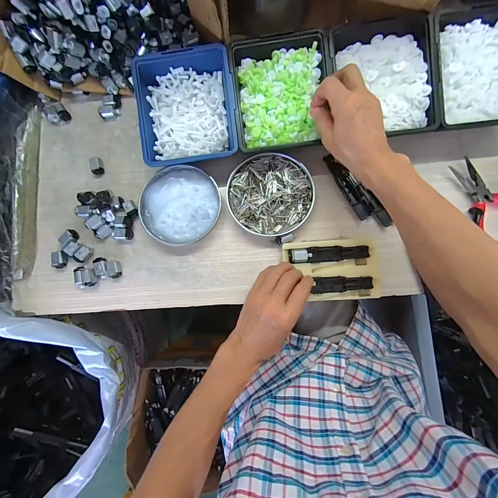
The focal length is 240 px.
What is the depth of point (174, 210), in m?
0.379
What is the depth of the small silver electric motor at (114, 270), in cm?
39.3
